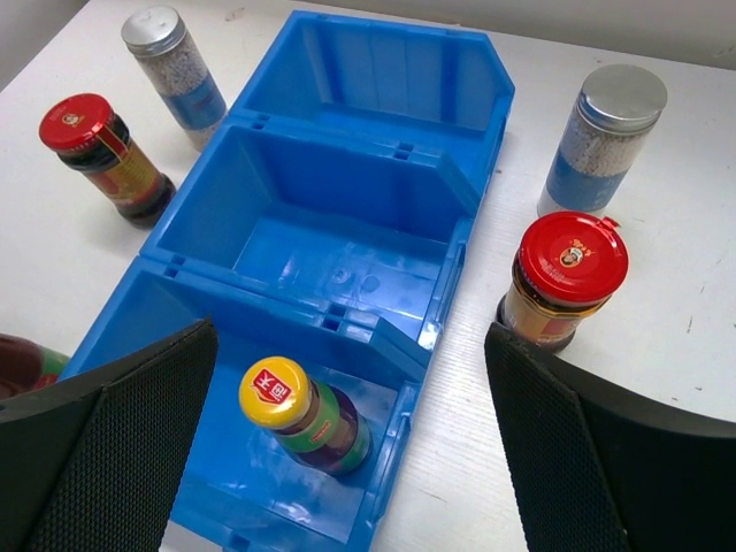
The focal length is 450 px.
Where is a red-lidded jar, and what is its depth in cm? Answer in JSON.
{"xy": [570, 261], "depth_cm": 28.0}
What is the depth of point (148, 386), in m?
0.105
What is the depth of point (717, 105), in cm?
48.5
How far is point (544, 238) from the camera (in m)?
0.290
